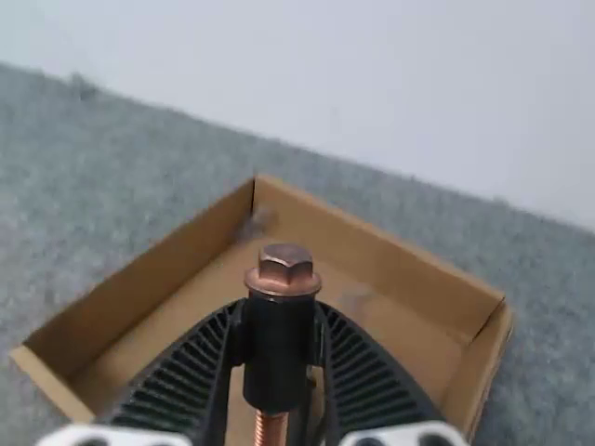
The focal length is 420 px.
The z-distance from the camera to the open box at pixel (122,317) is 21 cm.
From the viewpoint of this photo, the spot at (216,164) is 33 cm away.
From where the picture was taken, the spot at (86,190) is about 30 cm away.
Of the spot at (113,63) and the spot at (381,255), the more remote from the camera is the spot at (113,63).
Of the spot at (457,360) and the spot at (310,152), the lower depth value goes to the spot at (457,360).
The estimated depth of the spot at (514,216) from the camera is 31 cm.
